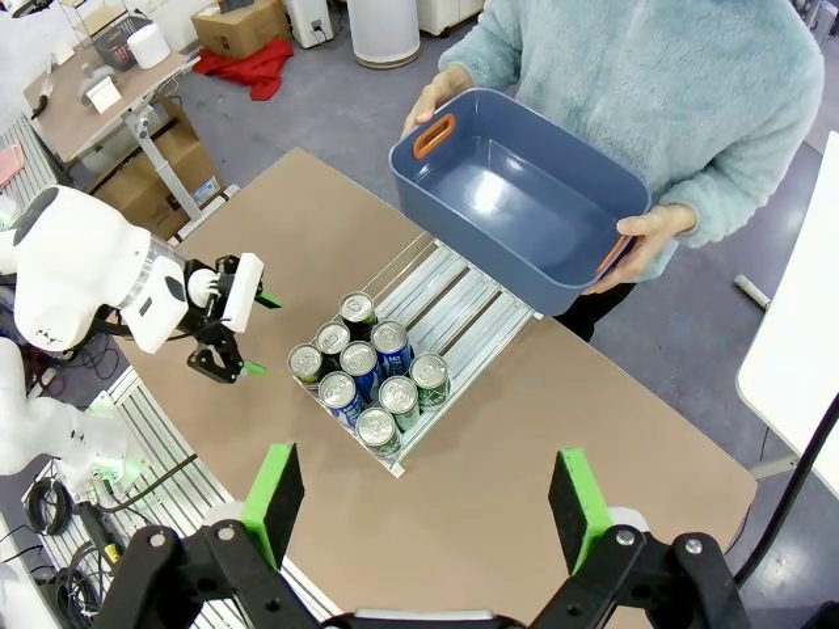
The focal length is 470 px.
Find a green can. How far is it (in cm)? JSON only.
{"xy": [429, 372], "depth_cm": 63.2}
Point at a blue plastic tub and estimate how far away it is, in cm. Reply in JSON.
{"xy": [526, 199], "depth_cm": 63.6}
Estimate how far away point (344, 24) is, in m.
2.708
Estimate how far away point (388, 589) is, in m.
0.640
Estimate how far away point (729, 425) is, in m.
1.582
